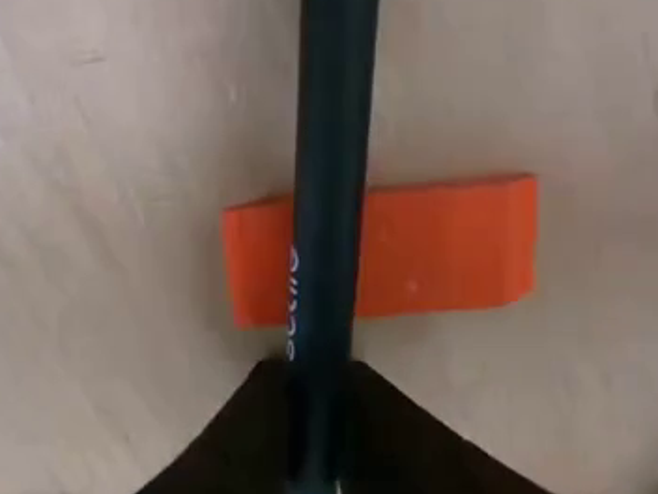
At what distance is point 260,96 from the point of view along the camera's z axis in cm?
9.2

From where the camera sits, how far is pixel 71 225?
0.097 m

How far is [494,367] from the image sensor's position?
4.23 inches

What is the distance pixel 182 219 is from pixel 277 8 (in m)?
0.035

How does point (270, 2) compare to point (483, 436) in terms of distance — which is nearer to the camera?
point (270, 2)

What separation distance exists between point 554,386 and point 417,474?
5.3 centimetres

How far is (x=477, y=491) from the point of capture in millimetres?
62

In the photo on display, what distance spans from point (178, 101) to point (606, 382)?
0.281ft

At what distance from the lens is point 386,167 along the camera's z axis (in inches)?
3.79

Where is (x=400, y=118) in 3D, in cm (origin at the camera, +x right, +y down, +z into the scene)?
(1.0, -1.9, 9.4)

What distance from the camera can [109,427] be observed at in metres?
0.108

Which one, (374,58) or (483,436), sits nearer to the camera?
(374,58)

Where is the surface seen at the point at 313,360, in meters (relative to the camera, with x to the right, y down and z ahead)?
(-0.003, 0.018, 0.094)

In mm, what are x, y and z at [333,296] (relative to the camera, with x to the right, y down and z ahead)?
(0, 8, 92)

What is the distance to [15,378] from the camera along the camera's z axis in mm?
105

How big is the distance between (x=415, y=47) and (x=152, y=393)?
0.073 m

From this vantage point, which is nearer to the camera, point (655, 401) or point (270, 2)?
point (270, 2)

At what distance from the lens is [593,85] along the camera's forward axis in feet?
0.309

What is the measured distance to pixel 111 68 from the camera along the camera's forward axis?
0.090 meters
